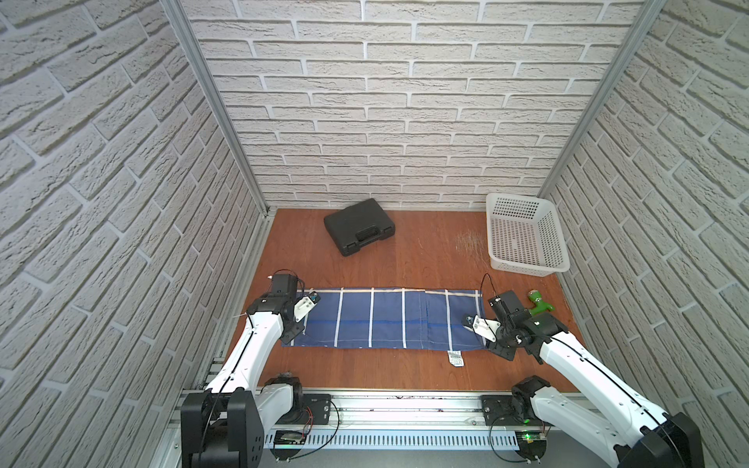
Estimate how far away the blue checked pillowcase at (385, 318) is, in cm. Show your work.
Physical size ≈ 19.2 cm
Opposite edges: (385, 288), (385, 348)
Size in the image = 348 - 288 = 60 px
Focal length ≈ 280 px
Depth = focal length × physical size / size in the image = 280 × 19.2 / 60 = 89.6 cm
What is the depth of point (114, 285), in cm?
57.0
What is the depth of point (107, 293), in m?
0.56
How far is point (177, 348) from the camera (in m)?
0.76
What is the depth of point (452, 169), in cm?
111.5
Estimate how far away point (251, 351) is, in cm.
48.9
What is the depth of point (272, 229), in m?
1.17
